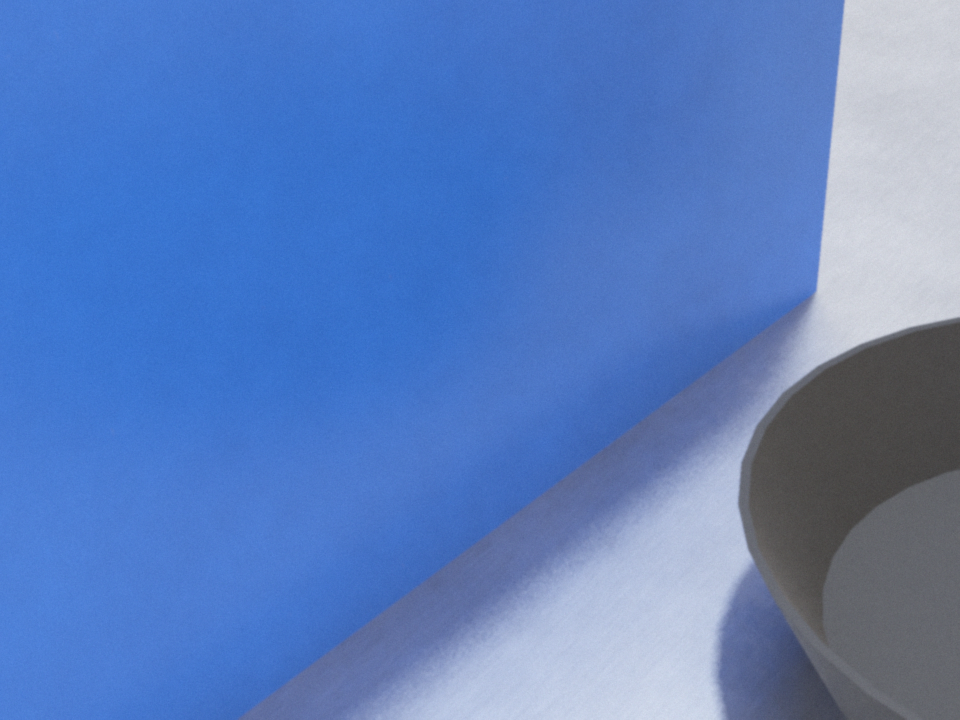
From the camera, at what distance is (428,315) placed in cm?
49.4

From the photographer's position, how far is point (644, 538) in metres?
0.55

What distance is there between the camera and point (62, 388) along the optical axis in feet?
1.29

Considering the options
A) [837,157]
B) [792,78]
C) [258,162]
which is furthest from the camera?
[837,157]

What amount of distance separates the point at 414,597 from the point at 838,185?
33.7cm

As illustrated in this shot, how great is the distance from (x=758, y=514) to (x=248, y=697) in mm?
151

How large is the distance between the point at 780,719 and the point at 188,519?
0.560 ft

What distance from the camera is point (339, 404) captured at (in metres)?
0.47

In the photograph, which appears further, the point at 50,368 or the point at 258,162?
the point at 258,162

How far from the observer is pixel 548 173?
1.700ft

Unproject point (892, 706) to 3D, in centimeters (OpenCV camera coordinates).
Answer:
(9.8, 8.3, 42.0)

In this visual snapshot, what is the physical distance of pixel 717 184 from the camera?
1.971 ft

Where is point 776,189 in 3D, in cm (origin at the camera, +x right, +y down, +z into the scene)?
(10.7, -6.2, 63.7)

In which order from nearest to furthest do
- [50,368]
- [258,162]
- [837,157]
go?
[50,368]
[258,162]
[837,157]

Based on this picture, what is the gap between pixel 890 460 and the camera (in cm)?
56.5

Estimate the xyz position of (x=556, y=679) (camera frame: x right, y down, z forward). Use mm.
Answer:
(22, 90, 497)

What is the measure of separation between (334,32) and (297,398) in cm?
9.6

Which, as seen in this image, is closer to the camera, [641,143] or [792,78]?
[641,143]

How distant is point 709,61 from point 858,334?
0.14m

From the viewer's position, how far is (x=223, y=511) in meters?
0.45

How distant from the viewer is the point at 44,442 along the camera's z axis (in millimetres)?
395

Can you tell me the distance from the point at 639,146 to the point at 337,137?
0.14 metres
